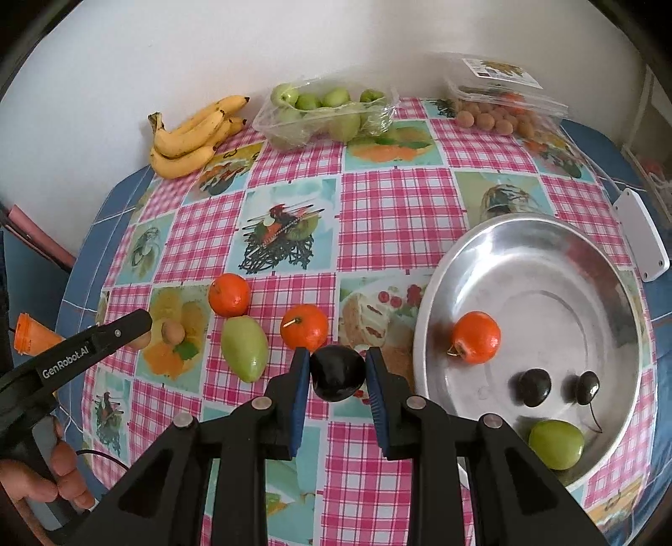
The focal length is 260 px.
Distance between the spot at pixel column 150, row 279 and the spot at pixel column 260, row 94 please
[centimeters] Digits only.
34.3

Estimate the true distance between the spot at pixel column 435, row 228 and the spot at pixel column 340, row 260. [centimeters] Digits only.
9.2

Compared with the spot at pixel column 340, row 260, is the spot at pixel column 156, row 302 farther from the camera? Write 1 for yes and 0 for no.
1

The spot at pixel column 435, row 228 or the spot at pixel column 260, row 94, farther from camera?
spot at pixel column 260, row 94

How far away does the spot at pixel column 530, row 302 sit from the point where this was shot, in centimeters? Digits only.
17.1

Say the depth of the spot at pixel column 434, row 115. [centimeters] Digits only.
29.2

